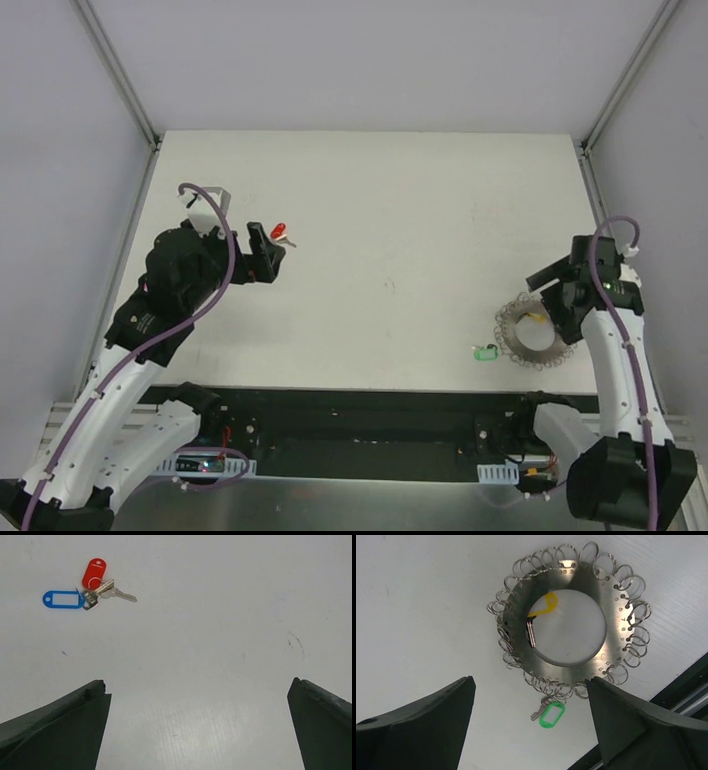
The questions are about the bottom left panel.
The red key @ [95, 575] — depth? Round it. 40 cm.
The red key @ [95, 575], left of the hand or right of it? Left.
